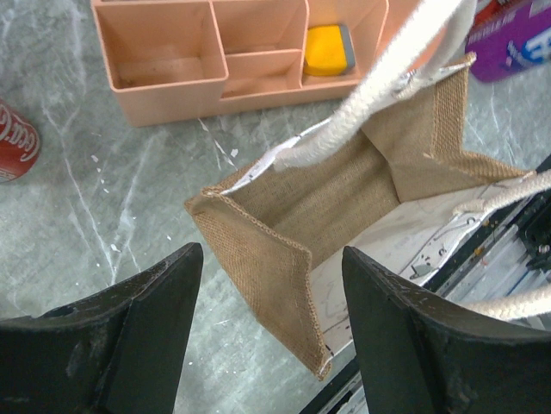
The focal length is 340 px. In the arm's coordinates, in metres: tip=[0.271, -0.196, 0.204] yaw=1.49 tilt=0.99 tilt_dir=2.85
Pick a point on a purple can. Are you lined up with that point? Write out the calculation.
Purple can: pixel (510, 45)
Where the gripper would land if lowered straight down: (225, 245)
Offset right in the image ≈ 0.302 m
Offset up in the image ≈ 0.217 m
Image right, in the arm's axes = (cos(yaw), sin(yaw)) = (cos(1.49), sin(1.49)) = (0.081, 0.997)
Image up, in the arm's axes = (-sin(yaw), cos(yaw)) = (-0.997, 0.081)
Move = offset right × image right + offset up × image up = 0.302 × (0.081, 0.997) + 0.217 × (-0.997, 0.081) = (-0.192, 0.319) m
Goal = tip + move = (0.271, -0.196) + (-0.192, 0.319) = (0.079, 0.123) m
Length of the move = √((-0.192)² + 0.319²) = 0.372 m
Lined up (within 0.02 m)? 0.372 ≥ 0.02, so no
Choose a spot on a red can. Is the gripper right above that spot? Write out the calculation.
Red can: pixel (20, 141)
Where the gripper would land if lowered straight down: (225, 245)
Offset right in the image ≈ -0.158 m
Offset up in the image ≈ 0.078 m
Image right, in the arm's axes = (cos(yaw), sin(yaw)) = (cos(1.49), sin(1.49)) = (0.081, 0.997)
Image up, in the arm's axes = (-sin(yaw), cos(yaw)) = (-0.997, 0.081)
Move = offset right × image right + offset up × image up = -0.158 × (0.081, 0.997) + 0.078 × (-0.997, 0.081) = (-0.091, -0.151) m
Goal = tip + move = (0.271, -0.196) + (-0.091, -0.151) = (0.180, -0.347) m
Length of the move = √((-0.091)² + (-0.151)²) = 0.176 m
Lined up (within 0.02 m)? 0.176 ≥ 0.02, so no
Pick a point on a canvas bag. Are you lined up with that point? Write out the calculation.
Canvas bag: pixel (303, 210)
Where the gripper would land if lowered straight down: (225, 245)
Offset right in the image ≈ 0.085 m
Offset up in the image ≈ 0.035 m
Image right, in the arm's axes = (cos(yaw), sin(yaw)) = (cos(1.49), sin(1.49)) = (0.081, 0.997)
Image up, in the arm's axes = (-sin(yaw), cos(yaw)) = (-0.997, 0.081)
Move = offset right × image right + offset up × image up = 0.085 × (0.081, 0.997) + 0.035 × (-0.997, 0.081) = (-0.028, 0.088) m
Goal = tip + move = (0.271, -0.196) + (-0.028, 0.088) = (0.243, -0.108) m
Length of the move = √((-0.028)² + 0.088²) = 0.092 m
Lined up (within 0.02 m)? 0.092 ≥ 0.02, so no
